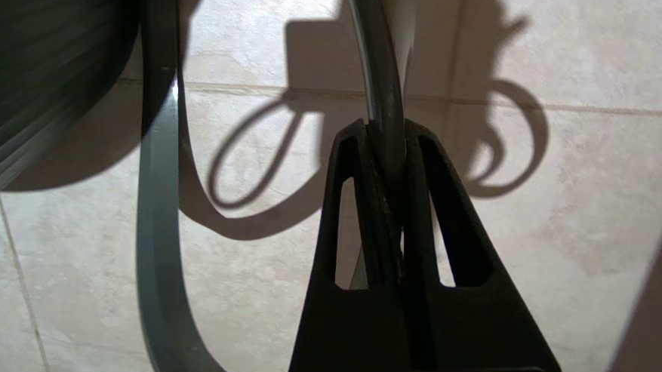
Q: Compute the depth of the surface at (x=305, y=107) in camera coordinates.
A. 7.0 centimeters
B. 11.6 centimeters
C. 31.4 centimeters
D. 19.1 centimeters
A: C
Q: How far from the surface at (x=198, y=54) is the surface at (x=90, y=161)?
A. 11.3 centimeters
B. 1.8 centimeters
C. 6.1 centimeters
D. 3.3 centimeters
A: A
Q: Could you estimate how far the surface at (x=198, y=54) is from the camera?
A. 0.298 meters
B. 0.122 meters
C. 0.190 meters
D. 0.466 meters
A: A
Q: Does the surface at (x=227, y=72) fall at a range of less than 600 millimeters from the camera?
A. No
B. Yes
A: B
